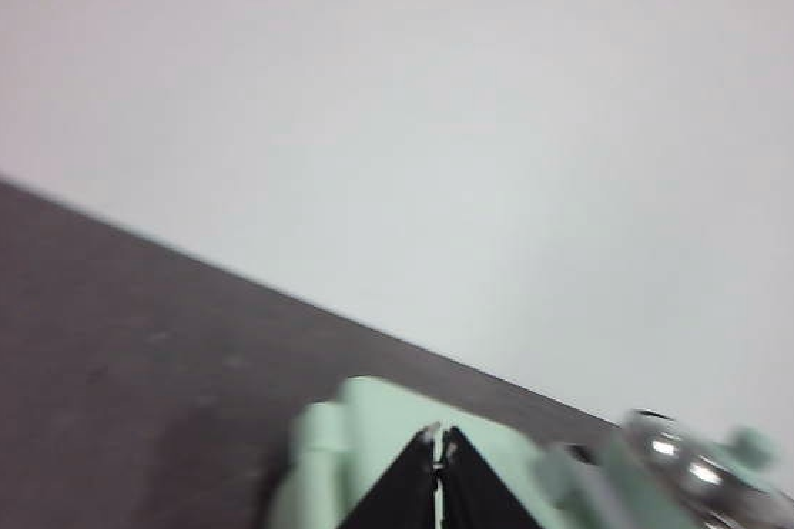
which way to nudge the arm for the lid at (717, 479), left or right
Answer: I'd say right.
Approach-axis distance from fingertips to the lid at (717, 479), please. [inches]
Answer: Something like 10.2 inches.
